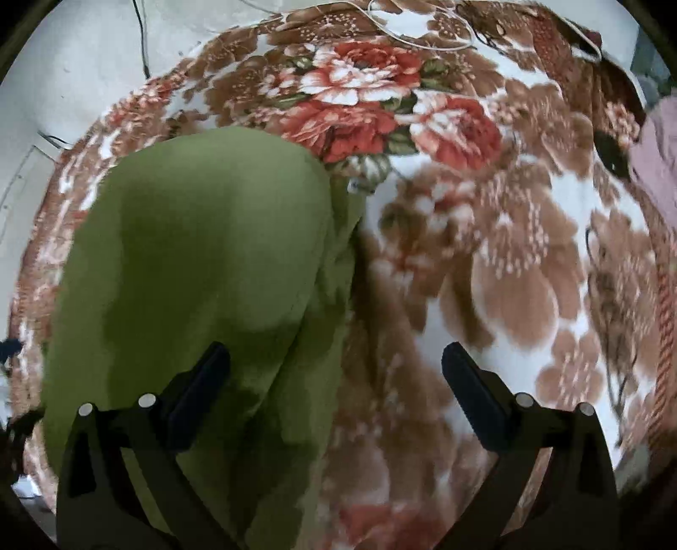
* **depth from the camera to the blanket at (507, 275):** 7 in
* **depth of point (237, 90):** 13 in
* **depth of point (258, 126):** 12 in
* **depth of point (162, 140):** 14 in
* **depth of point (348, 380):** 7 in
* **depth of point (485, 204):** 8 in
